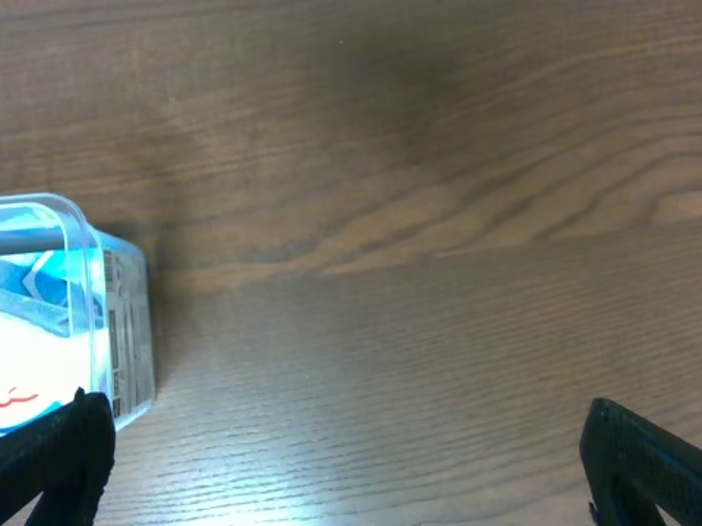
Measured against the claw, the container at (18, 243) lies left.
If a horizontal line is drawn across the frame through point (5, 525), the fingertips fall above it.
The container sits 11 in from the camera.
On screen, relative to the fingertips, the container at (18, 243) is higher.
